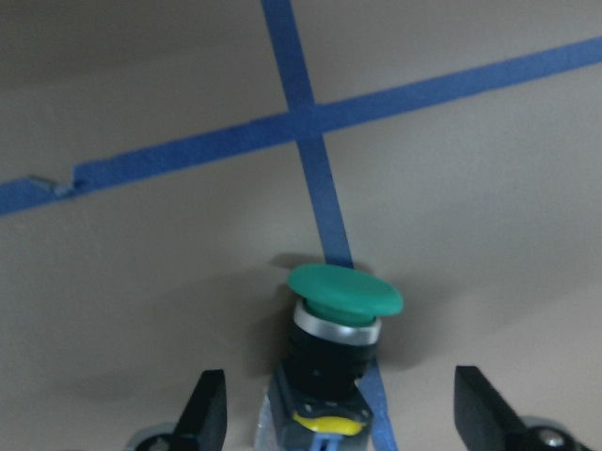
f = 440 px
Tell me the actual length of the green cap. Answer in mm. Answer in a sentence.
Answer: In real life, the green cap is about 38 millimetres long.
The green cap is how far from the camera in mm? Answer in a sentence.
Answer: The green cap has a depth from the camera of 138 millimetres.
